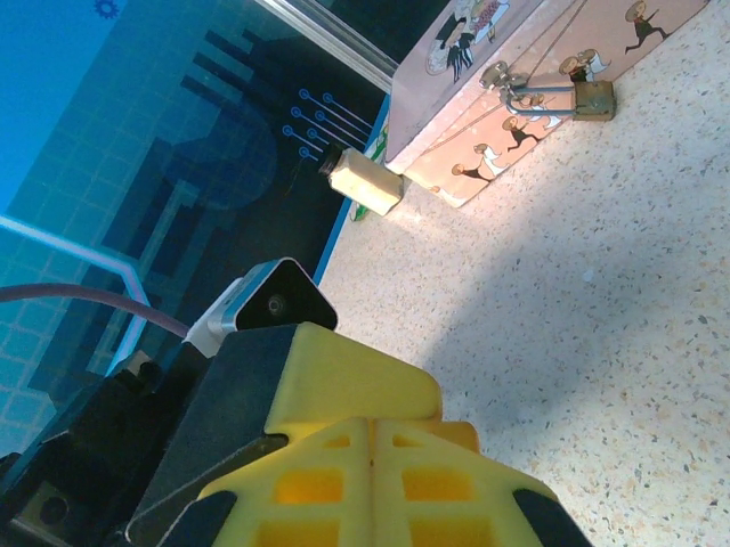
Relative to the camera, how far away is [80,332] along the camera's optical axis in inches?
23.69

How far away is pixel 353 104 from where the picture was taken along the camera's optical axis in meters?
0.80

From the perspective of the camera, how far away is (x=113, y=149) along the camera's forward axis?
0.62 meters

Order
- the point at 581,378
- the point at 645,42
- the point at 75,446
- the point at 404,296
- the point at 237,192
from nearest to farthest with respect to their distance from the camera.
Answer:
the point at 75,446 → the point at 581,378 → the point at 645,42 → the point at 404,296 → the point at 237,192

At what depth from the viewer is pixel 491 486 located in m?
0.06

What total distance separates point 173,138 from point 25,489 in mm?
651

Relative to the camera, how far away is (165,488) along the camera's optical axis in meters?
0.09

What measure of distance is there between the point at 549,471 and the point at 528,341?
8.3cm

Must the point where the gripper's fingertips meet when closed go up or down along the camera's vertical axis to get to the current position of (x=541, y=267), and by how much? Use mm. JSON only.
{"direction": "up", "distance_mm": 42}

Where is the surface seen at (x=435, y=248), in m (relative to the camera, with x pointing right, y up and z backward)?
(0.068, 0.029, -0.444)

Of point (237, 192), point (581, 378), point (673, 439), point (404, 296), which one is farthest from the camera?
point (237, 192)

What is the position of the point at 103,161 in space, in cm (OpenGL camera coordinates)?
(-36.8, 16.4, -61.9)

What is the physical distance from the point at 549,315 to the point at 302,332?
0.728 ft

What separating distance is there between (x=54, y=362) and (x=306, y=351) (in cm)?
63.2

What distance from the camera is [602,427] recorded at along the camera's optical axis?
22.9 centimetres

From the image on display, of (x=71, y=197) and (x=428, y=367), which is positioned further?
(x=71, y=197)

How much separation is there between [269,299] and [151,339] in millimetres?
543

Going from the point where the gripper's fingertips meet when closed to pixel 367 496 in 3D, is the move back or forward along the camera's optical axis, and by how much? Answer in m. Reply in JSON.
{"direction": "back", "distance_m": 0.031}

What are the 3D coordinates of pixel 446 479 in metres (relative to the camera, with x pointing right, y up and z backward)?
(0.013, -0.032, -0.071)

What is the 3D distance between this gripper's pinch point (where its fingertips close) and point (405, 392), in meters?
0.02

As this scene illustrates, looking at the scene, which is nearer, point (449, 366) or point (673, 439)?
point (673, 439)

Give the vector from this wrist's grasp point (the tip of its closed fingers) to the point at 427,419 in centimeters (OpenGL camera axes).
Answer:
(1.2, 0.2, -0.9)

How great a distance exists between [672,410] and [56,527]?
23.8cm

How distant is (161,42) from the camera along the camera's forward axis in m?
0.66

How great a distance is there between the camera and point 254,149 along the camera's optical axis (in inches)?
28.31

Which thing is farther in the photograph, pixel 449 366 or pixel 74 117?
pixel 74 117

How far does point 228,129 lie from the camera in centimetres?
70.0
